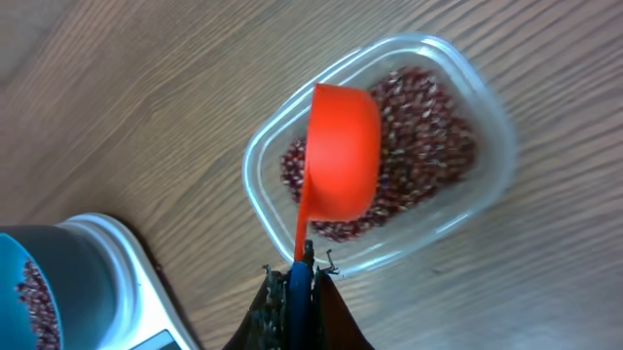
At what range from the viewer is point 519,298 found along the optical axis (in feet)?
0.775

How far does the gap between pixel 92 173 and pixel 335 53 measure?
1.024 ft

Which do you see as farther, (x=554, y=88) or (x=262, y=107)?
(x=262, y=107)

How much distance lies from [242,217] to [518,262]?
23.4cm

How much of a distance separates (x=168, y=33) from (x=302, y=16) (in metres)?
0.145

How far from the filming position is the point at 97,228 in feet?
1.076

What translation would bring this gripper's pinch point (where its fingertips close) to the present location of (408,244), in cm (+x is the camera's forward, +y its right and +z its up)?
(9.8, 6.1, -0.8)

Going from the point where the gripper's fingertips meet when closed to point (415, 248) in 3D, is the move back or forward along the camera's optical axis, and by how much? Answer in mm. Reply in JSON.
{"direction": "forward", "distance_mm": 97}

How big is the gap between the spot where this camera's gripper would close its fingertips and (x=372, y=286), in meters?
0.195

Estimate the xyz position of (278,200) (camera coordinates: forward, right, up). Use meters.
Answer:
(0.232, -0.022, -0.020)

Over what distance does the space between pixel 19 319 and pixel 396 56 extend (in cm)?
46.0

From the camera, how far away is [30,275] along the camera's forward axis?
337mm

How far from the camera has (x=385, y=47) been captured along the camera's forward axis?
18.4 cm

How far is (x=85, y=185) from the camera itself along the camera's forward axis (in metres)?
0.375

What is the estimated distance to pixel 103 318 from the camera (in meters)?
0.294

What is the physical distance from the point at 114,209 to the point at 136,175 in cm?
5.4

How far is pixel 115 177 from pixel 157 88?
0.116m

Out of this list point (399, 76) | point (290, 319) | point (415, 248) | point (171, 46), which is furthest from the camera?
point (171, 46)

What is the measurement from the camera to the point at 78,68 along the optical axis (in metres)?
0.364

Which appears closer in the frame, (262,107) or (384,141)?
(384,141)

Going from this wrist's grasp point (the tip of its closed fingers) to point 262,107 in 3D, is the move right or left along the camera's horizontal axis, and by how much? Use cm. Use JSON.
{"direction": "left", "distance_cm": 4.3}

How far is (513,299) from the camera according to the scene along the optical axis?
0.779 ft

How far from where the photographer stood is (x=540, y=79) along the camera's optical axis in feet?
0.725

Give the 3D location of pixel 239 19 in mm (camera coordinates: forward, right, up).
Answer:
(293, -64, 143)

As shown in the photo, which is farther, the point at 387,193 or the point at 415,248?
the point at 387,193

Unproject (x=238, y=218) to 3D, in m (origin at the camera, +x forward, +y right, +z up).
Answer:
(0.310, -0.069, -0.044)

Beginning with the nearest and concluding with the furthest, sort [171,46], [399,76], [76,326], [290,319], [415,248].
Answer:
[290,319] < [415,248] < [399,76] < [76,326] < [171,46]
